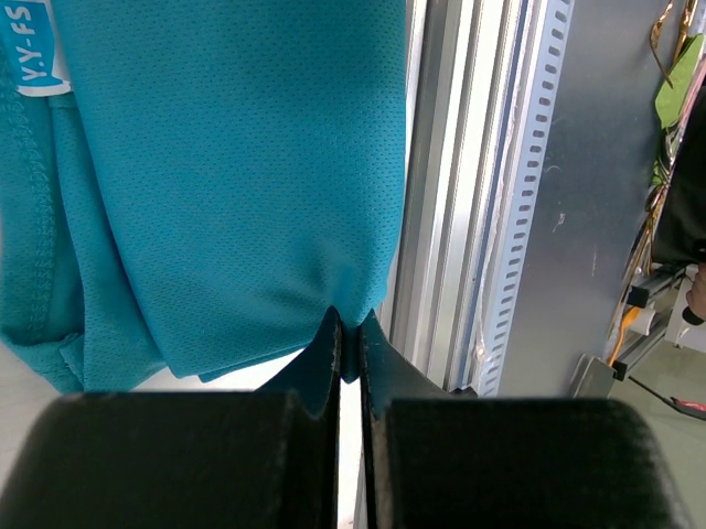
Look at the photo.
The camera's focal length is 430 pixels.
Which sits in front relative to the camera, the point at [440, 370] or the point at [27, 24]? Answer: the point at [27, 24]
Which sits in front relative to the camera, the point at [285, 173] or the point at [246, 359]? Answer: the point at [285, 173]
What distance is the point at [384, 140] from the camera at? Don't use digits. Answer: twelve centimetres
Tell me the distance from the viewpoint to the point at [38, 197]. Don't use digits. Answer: thirteen centimetres
